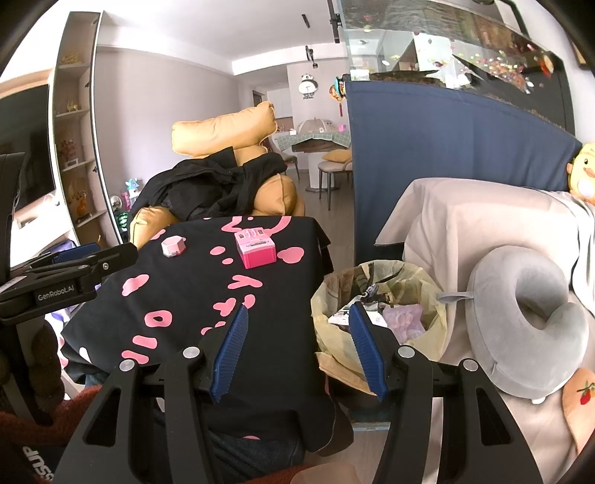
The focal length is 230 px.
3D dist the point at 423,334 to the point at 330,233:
65.0 in
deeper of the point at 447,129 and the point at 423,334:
the point at 447,129
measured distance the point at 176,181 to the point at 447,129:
37.8 in
